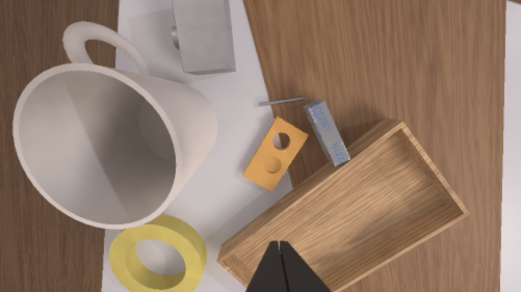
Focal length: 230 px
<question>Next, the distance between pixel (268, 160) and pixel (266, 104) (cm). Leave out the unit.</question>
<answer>6.0</answer>
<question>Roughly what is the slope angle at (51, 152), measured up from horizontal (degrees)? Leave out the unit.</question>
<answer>89</answer>
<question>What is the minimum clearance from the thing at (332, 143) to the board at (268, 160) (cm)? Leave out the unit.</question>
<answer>0.7</answer>
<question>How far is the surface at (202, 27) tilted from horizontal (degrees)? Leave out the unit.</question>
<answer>0</answer>
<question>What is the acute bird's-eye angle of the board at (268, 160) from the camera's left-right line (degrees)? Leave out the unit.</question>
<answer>60</answer>
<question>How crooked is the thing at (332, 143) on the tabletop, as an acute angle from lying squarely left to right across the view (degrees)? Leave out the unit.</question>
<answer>62</answer>
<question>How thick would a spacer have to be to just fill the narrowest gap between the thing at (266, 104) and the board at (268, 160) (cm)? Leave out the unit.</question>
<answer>1.1</answer>
